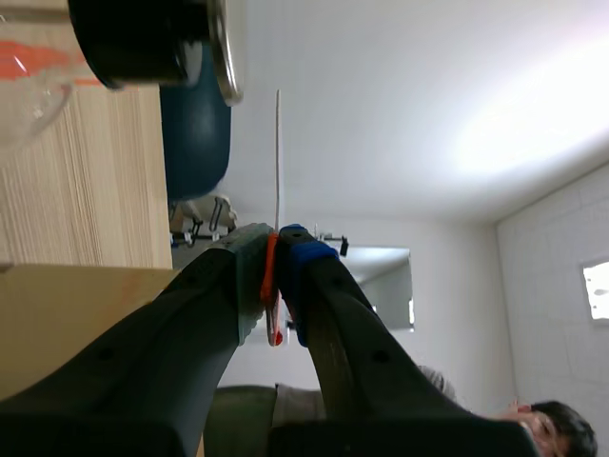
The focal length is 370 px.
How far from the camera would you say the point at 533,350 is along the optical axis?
2230 mm

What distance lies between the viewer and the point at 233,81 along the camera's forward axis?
11.6 centimetres

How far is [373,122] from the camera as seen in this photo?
1.548 metres

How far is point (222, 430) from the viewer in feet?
3.336

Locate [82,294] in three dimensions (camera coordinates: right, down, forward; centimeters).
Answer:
(-12.8, 3.8, 20.6)

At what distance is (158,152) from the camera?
1.567ft

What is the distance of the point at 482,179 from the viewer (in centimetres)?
200.5

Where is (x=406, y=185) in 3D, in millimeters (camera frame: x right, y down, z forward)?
(545, -231, 2101)

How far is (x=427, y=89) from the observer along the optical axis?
1.345m

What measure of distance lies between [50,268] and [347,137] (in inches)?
60.26

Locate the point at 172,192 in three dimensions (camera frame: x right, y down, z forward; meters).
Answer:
(-0.205, -0.050, 0.553)

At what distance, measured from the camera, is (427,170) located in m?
1.930

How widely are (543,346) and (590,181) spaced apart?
977mm

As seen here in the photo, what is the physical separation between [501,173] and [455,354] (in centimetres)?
122.4

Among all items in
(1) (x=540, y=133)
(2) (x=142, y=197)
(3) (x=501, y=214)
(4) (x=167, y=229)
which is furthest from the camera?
(3) (x=501, y=214)

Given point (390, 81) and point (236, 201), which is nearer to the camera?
point (390, 81)

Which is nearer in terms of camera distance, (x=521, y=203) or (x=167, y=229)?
(x=167, y=229)

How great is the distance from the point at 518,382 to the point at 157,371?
2.843 metres

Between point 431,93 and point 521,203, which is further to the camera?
point 521,203

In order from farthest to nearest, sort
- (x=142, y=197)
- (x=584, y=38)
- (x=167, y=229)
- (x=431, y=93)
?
1. (x=431, y=93)
2. (x=584, y=38)
3. (x=167, y=229)
4. (x=142, y=197)

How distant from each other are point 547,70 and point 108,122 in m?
1.391

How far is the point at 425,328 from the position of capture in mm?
2474

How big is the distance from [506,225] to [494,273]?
0.345 meters
